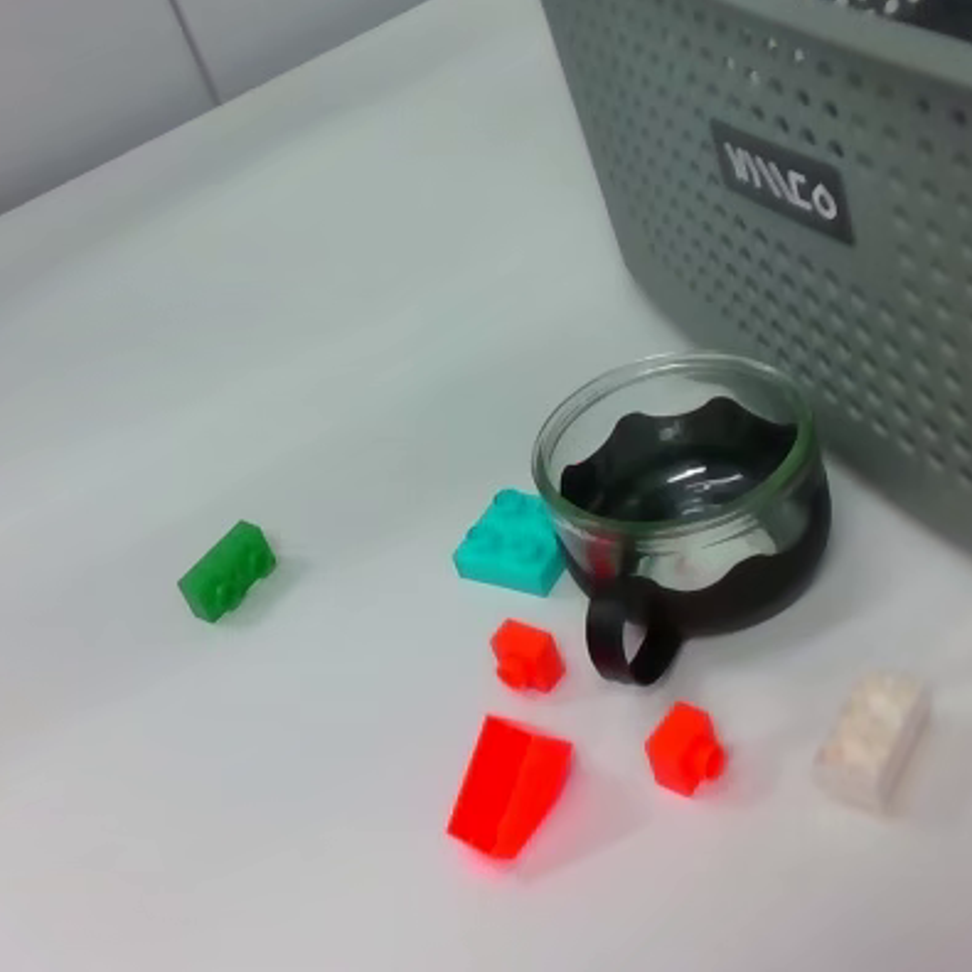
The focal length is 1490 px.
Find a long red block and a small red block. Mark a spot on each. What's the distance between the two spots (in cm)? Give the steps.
Long red block: at (517, 768), depth ≈ 37.4 cm
Small red block: at (522, 650), depth ≈ 40.6 cm
Gap in the image plane ≈ 2.4 cm
Depth gap = 40.6 - 37.4 = 3.2 cm
Total distance = sqrt(gap in the image plane^2 + depth gap^2) = sqrt(2.4^2 + 3.2^2) = 4.0 cm
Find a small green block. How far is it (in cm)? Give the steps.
Pixel: (239, 559)
Edge pixels: (191, 610), (265, 537)
Size in pixels = sqrt((265 - 191)^2 + (610 - 537)^2) = 104 px
Physical size ≈ 3.3 cm
Distance = focal length * physical size / size in pixels = 1490 * 3.3 / 104 = 47.3 cm
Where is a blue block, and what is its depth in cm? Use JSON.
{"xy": [508, 552], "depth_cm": 44.2}
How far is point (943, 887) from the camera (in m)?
0.33
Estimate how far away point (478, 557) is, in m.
0.45
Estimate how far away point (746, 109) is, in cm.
37.3
